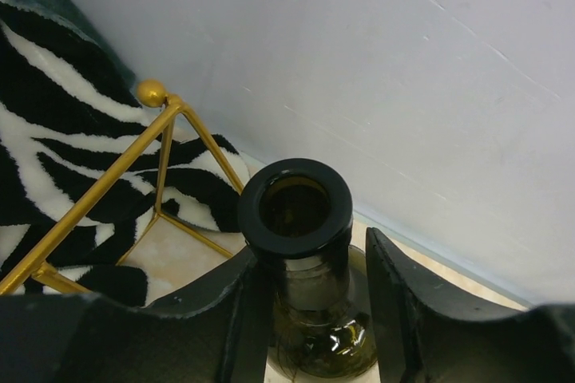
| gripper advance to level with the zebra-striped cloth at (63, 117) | 13.4 centimeters |
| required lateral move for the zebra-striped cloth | left |
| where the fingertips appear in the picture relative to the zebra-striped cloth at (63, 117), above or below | below |
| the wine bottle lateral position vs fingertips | 0.9 centimeters to the left |
